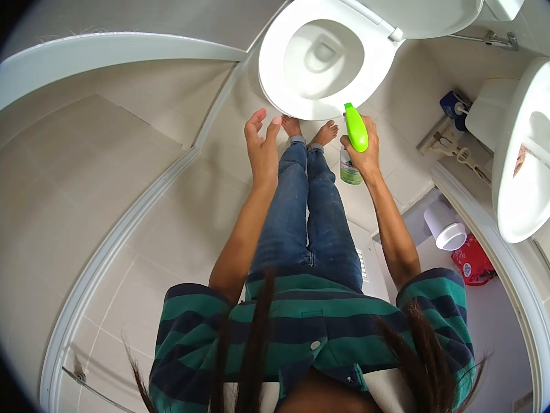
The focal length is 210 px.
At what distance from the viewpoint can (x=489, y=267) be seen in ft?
2.694

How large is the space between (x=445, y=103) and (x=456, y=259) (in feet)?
4.183

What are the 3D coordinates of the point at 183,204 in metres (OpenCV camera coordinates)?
(-0.393, -0.005, 0.843)

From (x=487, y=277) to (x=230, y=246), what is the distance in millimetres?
1728

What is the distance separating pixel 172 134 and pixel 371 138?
1031mm

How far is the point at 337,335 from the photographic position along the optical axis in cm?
19.3

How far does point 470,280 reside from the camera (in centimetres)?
94.3

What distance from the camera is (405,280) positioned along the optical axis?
32.2 centimetres

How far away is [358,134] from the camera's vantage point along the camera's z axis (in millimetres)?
348

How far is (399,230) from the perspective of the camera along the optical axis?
0.338m

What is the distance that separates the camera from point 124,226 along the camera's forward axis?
0.580m

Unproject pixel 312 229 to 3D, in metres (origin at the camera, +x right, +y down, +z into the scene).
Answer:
(0.110, 0.068, 0.616)

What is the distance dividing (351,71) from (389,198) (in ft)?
1.803

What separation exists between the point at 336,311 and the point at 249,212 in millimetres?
193

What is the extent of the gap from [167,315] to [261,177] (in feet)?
0.825

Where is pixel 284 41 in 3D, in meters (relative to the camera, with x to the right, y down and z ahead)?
(0.016, -0.458, 0.458)

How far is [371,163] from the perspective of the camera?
1.178 ft

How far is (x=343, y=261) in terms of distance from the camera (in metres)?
0.473
